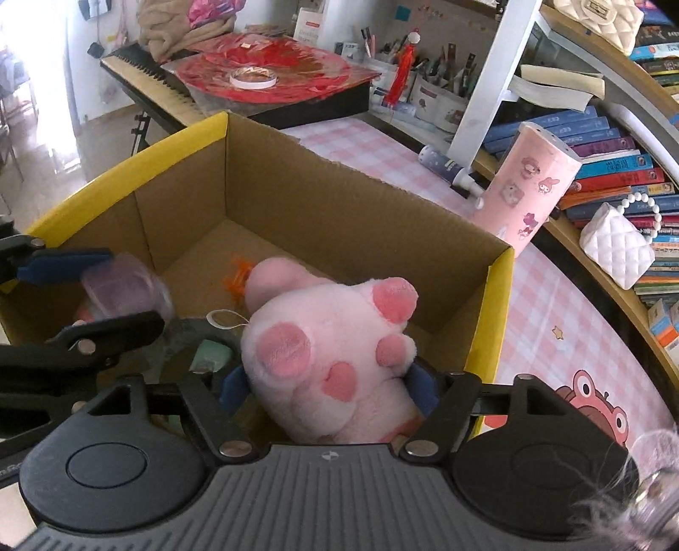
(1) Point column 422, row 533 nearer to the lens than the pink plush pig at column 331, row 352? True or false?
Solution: True
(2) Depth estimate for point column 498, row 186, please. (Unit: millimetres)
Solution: 325mm
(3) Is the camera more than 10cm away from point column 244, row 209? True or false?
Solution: True
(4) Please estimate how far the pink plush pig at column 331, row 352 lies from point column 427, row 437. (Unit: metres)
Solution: 0.055m
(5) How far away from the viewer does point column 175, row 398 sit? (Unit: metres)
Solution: 0.079m
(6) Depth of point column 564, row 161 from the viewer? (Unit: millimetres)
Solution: 248mm
